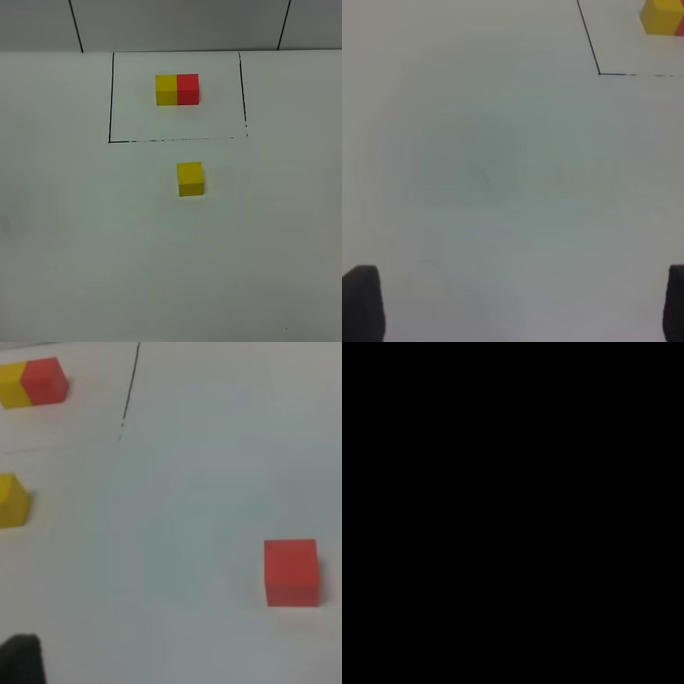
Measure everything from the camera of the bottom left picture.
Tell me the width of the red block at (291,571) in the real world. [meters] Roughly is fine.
0.04 m
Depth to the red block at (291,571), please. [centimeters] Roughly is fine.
36 cm
